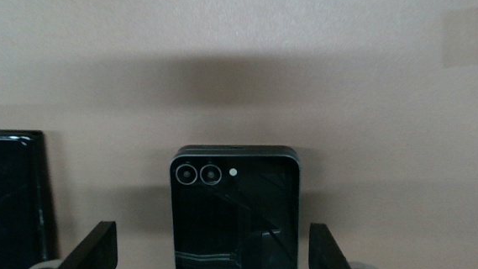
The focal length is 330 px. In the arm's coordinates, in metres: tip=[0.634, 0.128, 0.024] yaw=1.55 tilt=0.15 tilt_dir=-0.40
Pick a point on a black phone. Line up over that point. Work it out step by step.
Black phone: pixel (234, 215)
Where the gripper would land: (216, 217)
Gap right in the picture: about 0.010 m
Gap up in the picture: about 0.001 m
Picture right, in the arm's axes = (cos(yaw), sin(yaw)) = (cos(1.55), sin(1.55)) = (0.021, 1.000)
Picture up, in the arm's axes = (-sin(yaw), cos(yaw)) = (-1.000, 0.021)
Move = gap right * picture right + gap up * picture up = 0.010 * (0.021, 1.000) + 0.001 * (-1.000, 0.021) = (-0.001, 0.010) m
Target = tip + move = (0.634, 0.128) + (-0.001, 0.010) = (0.633, 0.138) m
Length of the move = sqrt((-0.001)^2 + 0.010^2) = 0.010 m
Lined up before moving (within 0.02 m)? 0.010 < 0.02, so yes
